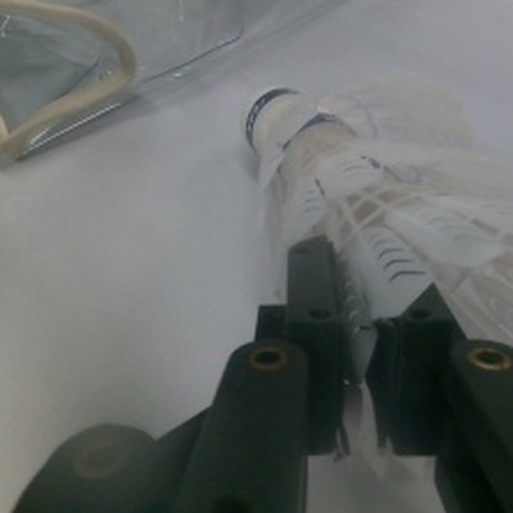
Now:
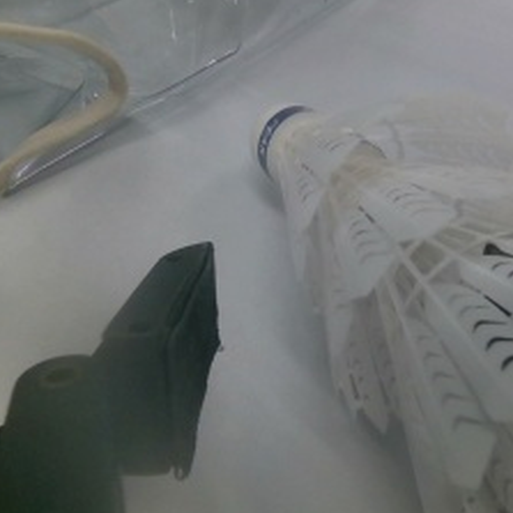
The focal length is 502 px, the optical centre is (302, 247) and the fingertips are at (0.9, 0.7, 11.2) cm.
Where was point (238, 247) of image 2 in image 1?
[223, 215]
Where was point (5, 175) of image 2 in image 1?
[20, 141]
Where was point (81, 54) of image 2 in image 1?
[96, 33]
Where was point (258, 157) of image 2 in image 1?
[246, 134]
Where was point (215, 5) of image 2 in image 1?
out of view
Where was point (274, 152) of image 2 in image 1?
[259, 129]
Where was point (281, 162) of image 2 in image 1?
[263, 137]
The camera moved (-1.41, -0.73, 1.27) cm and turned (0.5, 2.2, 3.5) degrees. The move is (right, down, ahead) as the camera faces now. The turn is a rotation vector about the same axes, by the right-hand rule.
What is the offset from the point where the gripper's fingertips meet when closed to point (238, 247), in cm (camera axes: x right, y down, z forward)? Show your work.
In image 1: (223, 215)
Lens distortion: small
Without the rotation = (223, 215) rotated by (-0.5, -2.2, -3.5) degrees = (201, 225)
Disparity in x = 201 - 238 = -37 px
Pixels from centre = 201 - 302 = -101 px
Depth = (focal length * move right - pixels from centre * move ahead) / disparity = (502 * (-1.41) - (-101) * 1.27) / (-37) = (-707.82 - (-128.27)) / (-37) = -579.55 / (-37) = 15.7 cm
Right of the camera = (x - centre x) * depth / focal length = (238 - 302) * 15.7 / 502 = -2.0 cm
Down from the camera = (y - centre y) * depth / focal length = (247 - 247) * 15.7 / 502 = 0.0 cm
From the fingertips = (right, down, depth) - fingertips = (-2.0, 0.0, 15.7) - (0.9, 0.7, 11.2) = (-2.9, -0.7, 4.5) cm
Between the fingers? no
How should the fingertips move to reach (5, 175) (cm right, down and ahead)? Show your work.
In image 1: (20, 141)
Lens distortion: small
Without the rotation = (20, 141) rotated by (-0.5, -2.2, -3.5) degrees = (-11, 162)
Disparity in x = -11 - 5 = -16 px
Pixels from centre = -11 - 302 = -313 px
Depth = (focal length * move right - pixels from centre * move ahead) / disparity = (502 * (-1.41) - (-313) * 1.27) / (-16) = (-707.82 - (-397.51)) / (-16) = -310.31 / (-16) = 19.4 cm
Right of the camera = (x - centre x) * depth / focal length = (5 - 302) * 19.4 / 502 = -11.5 cm
Down from the camera = (y - centre y) * depth / focal length = (175 - 247) * 19.4 / 502 = -2.8 cm
From the fingertips = (right, down, depth) - fingertips = (-11.5, -2.8, 19.4) - (0.9, 0.7, 11.2) = (-12.4, -3.5, 8.2) cm
Between the fingers? no
